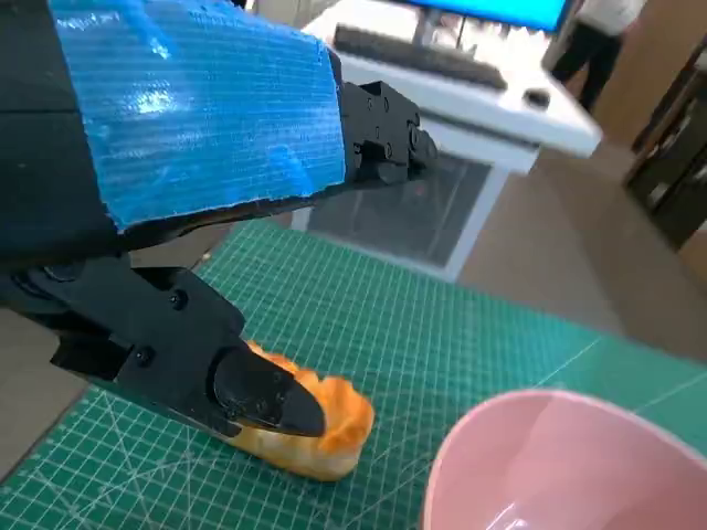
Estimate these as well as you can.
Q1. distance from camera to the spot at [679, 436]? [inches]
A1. 15.0 in

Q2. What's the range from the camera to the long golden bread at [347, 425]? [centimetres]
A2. 25.6 cm

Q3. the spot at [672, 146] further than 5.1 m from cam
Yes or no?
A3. no

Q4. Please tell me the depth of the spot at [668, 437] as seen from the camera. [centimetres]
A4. 24.3 cm

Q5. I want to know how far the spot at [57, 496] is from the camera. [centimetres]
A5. 23.7 cm

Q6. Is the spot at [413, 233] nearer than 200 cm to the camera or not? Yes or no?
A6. yes

